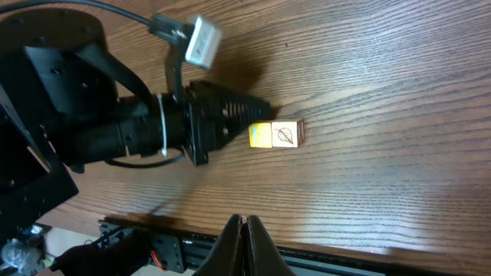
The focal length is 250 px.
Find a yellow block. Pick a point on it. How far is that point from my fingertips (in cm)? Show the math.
Where the fingertips would meet: at (242, 228), depth ≈ 9.5 cm
Yellow block: at (259, 129), depth ≈ 30.2 cm
Forward = object depth - fingertip depth = 30.2 - 9.5 = 20.7 cm
Right of the fingertips ≈ 2.0 cm
Down from the fingertips ≈ -4.3 cm
Straight-line distance = √(forward² + right² + down²) = √(20.7² + 2.0² + (-4.3)²) = 21.2 cm
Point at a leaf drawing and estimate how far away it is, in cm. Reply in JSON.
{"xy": [285, 136], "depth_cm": 28.8}
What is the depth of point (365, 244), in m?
0.294
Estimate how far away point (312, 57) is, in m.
0.287
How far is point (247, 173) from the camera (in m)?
0.358
